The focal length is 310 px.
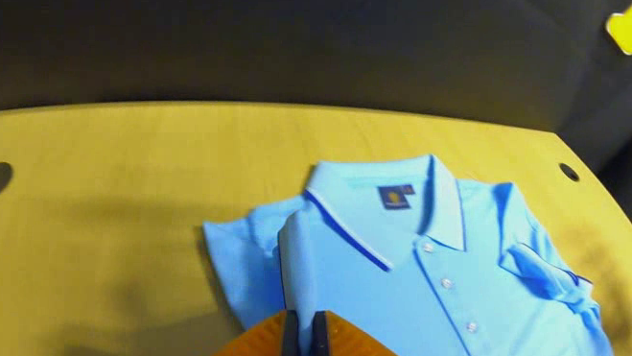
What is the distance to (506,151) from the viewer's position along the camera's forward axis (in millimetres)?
435

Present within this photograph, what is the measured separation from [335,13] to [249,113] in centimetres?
16.0

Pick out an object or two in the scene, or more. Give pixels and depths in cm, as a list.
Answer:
- table (80,239): 17.4 cm
- shirt (425,277): 21.7 cm

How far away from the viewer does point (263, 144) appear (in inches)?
11.98

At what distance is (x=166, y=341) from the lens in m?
0.144

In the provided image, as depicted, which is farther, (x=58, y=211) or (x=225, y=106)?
(x=225, y=106)

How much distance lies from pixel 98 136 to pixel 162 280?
190 mm

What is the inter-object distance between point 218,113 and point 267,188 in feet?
0.422

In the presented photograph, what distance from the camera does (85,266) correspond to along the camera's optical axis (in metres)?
0.161

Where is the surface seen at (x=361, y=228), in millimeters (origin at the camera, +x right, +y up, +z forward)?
(36, -46, 241)

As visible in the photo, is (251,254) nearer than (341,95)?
Yes

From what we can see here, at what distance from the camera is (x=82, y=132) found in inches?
9.95

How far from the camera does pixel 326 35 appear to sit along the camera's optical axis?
0.257m

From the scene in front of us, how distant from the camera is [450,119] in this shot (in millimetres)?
454

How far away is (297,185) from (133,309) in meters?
0.177

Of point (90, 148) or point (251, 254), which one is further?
point (90, 148)

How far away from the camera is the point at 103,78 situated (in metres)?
0.240

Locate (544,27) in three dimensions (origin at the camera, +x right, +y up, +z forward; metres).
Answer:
(0.287, 0.215, 0.261)
